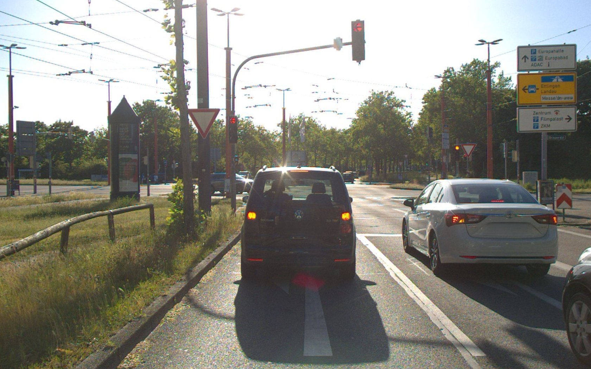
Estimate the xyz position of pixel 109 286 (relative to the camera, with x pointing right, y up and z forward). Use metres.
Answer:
(-2.05, -1.08, 6.34)

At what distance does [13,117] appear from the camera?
5055 cm

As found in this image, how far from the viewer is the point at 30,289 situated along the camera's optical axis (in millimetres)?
5644

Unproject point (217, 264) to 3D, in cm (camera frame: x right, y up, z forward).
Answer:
(-132, -129, 970)

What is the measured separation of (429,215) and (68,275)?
5709 mm

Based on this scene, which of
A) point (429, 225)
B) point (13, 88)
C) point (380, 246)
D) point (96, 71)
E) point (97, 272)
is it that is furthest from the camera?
point (13, 88)

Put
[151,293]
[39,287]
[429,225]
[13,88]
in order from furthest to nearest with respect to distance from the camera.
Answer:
[13,88] > [429,225] > [151,293] > [39,287]

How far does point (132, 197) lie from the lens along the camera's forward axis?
30034mm

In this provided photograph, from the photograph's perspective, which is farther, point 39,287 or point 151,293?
point 151,293

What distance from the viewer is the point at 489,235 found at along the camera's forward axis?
323 inches

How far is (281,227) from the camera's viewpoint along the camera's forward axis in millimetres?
7914

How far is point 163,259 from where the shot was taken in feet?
28.4

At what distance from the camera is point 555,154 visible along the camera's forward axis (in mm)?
71075

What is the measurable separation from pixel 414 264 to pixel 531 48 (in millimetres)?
15599

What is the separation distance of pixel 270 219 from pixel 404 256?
3.88 meters

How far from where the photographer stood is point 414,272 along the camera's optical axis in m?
8.92

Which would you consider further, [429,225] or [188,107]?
[188,107]

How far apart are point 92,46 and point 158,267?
52.1ft

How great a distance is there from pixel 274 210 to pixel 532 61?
1780cm

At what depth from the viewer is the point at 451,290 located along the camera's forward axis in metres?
7.67

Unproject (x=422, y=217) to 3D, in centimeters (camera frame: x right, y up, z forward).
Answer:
(228, -58, 1023)

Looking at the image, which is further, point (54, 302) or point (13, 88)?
point (13, 88)

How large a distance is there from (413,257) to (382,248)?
4.70ft
